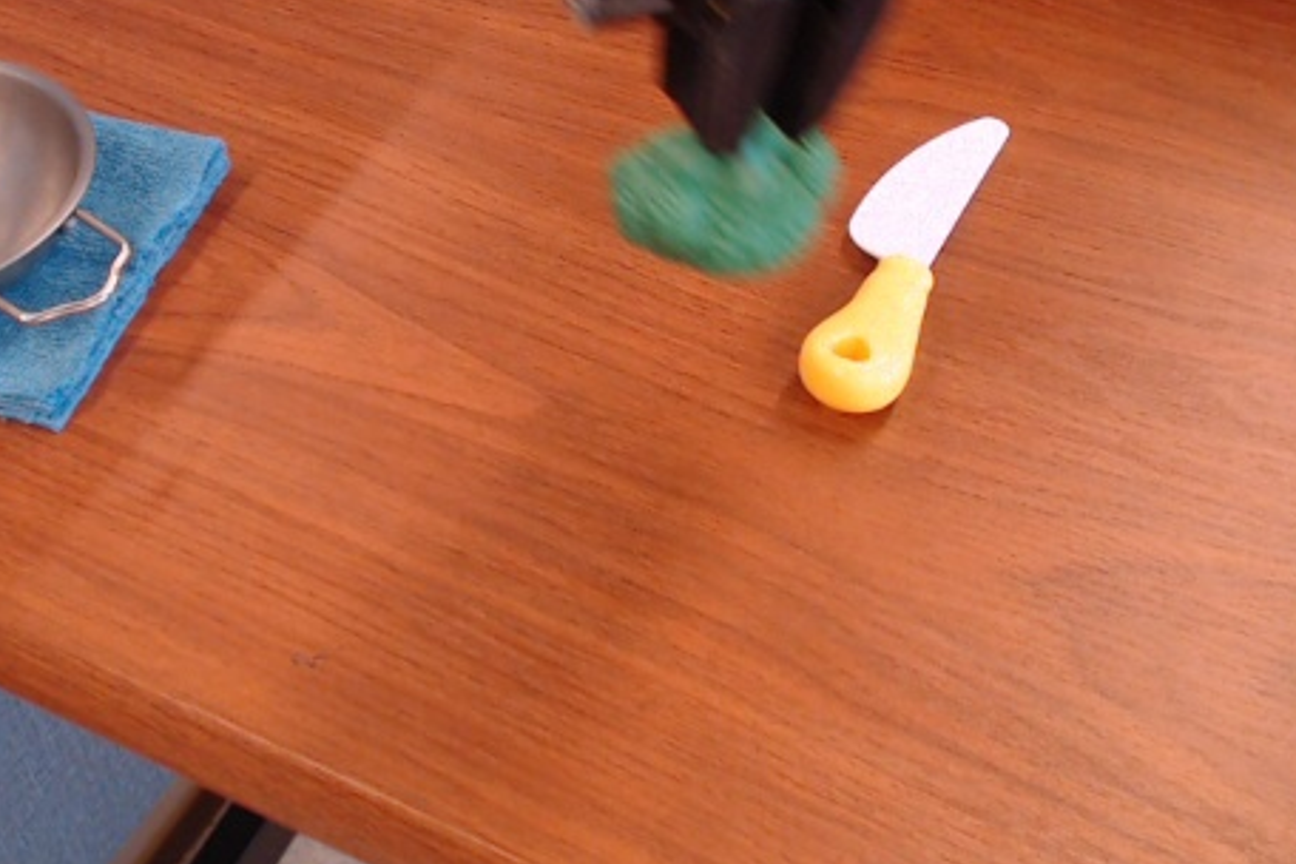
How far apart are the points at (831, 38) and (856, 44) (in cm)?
0.6
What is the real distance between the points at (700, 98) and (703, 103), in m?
0.002
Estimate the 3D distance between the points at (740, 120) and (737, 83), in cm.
1.4
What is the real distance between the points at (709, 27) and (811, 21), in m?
0.04
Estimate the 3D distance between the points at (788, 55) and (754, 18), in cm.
4.1
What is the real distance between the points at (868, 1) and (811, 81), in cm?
2.7
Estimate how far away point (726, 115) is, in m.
0.37
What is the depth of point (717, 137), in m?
0.38
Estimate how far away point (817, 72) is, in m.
0.38
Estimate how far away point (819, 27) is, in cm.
37.6
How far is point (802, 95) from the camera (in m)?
0.39
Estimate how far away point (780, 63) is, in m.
0.39
